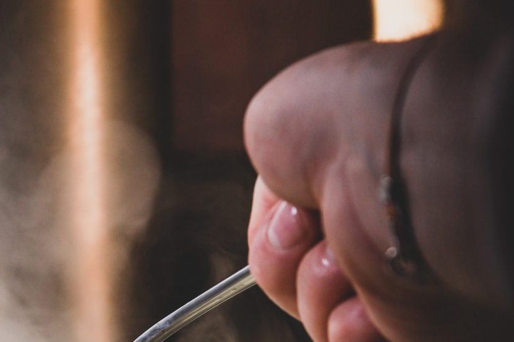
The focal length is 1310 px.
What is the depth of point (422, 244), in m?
0.30
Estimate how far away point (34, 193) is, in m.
0.50
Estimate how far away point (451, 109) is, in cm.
29.0
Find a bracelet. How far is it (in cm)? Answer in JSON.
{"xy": [396, 185], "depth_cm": 30.2}
